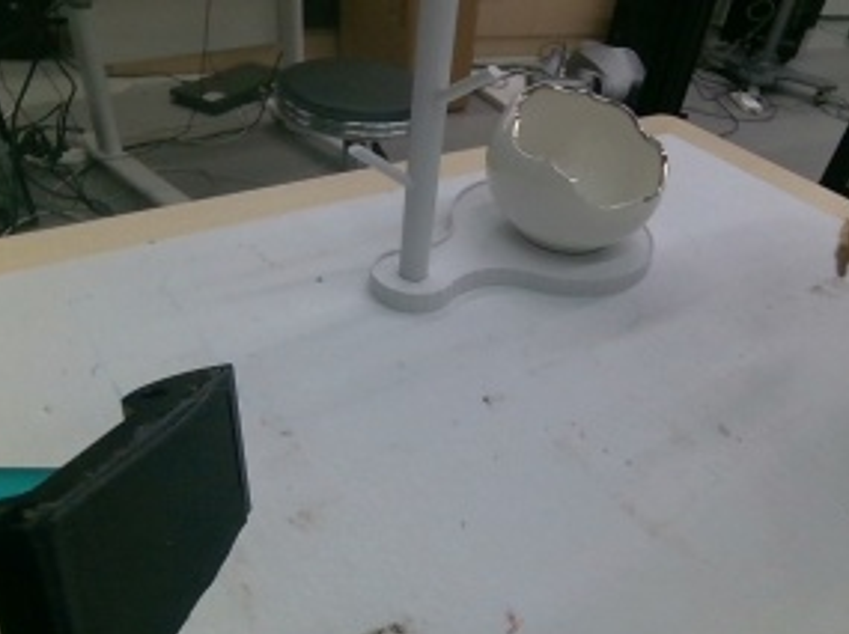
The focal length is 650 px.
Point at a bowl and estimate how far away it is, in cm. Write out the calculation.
Pixel: (546, 135)
Edges: (510, 106), (634, 230)
Span in pixels = sqrt((634 - 510)^2 + (230 - 106)^2) = 175 px
Real span ≈ 12.7 cm
Depth = focal length * real span / span in pixels = 650 * 12.7 / 175 = 47.2 cm
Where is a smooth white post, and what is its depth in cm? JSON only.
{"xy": [439, 37], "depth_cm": 34.5}
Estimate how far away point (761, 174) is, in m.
0.757
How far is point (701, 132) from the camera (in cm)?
84.5
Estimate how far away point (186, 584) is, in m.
0.073
